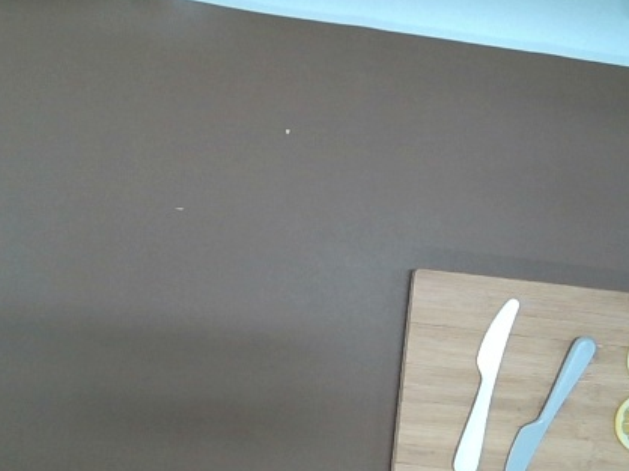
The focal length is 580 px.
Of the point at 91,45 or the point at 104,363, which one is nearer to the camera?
the point at 104,363

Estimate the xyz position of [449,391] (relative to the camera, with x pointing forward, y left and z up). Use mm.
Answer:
(534, -127, -148)

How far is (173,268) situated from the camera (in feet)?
1.818

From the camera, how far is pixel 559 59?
1.930ft

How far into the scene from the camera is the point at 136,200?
22.10 inches

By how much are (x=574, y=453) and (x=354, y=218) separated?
1.015 feet

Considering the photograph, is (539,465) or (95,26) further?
(95,26)

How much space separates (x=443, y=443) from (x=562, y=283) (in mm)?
195

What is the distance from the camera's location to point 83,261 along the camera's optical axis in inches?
21.79

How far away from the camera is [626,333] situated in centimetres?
54.3

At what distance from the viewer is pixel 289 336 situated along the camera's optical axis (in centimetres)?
54.8

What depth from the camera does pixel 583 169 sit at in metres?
0.574

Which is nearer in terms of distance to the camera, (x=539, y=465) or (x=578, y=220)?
(x=539, y=465)

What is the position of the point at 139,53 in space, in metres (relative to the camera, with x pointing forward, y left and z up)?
(0.580, 0.166, 0.172)

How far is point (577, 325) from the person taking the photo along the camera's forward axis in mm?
543

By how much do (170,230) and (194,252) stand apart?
1.18 inches

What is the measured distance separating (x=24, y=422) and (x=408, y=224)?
0.401 metres

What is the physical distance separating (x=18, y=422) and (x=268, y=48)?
0.421m

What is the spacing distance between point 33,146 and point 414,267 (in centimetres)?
37.6

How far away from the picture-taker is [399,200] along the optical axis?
56.6 cm

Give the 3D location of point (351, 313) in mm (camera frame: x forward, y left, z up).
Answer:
(551, -36, -75)
